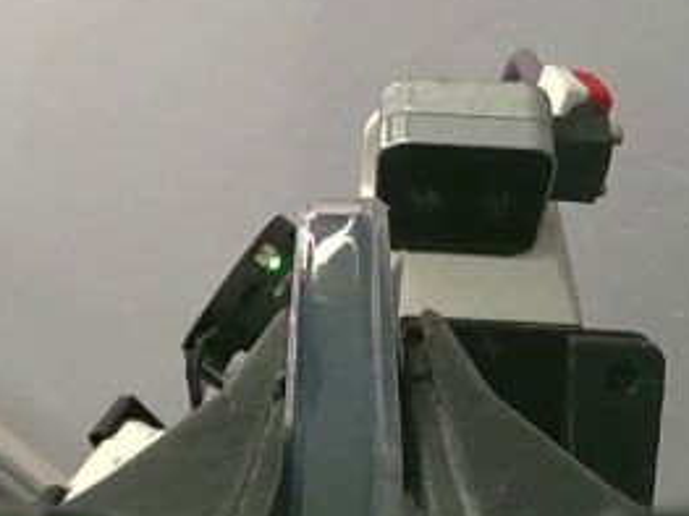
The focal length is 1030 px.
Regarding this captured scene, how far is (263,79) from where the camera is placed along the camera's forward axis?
2.504ft

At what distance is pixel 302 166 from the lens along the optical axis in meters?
0.782

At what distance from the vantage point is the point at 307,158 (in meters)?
0.780

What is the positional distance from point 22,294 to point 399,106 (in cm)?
63.4

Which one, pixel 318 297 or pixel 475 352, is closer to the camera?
pixel 318 297

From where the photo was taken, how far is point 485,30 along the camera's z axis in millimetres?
748

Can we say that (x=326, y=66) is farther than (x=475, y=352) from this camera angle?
Yes

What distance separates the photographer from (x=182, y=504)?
84 millimetres

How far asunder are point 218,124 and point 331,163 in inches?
3.54

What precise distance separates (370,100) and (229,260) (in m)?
0.167

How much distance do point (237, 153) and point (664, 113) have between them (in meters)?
0.323

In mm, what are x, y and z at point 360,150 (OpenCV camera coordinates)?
(12, -82, 777)

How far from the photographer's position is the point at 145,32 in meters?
0.756

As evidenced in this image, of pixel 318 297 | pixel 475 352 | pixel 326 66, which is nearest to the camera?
pixel 318 297

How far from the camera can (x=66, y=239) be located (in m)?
0.805

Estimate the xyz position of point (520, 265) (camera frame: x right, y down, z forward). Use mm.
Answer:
(46, 2, 268)

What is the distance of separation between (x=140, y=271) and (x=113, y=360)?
3.11 inches

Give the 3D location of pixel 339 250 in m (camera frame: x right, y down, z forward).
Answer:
(-0.001, -0.001, 0.113)

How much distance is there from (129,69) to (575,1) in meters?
0.333

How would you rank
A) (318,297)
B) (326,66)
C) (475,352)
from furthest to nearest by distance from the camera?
(326,66), (475,352), (318,297)

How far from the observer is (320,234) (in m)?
0.115

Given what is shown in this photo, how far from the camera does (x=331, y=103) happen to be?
767mm

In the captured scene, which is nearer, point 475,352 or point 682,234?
point 475,352
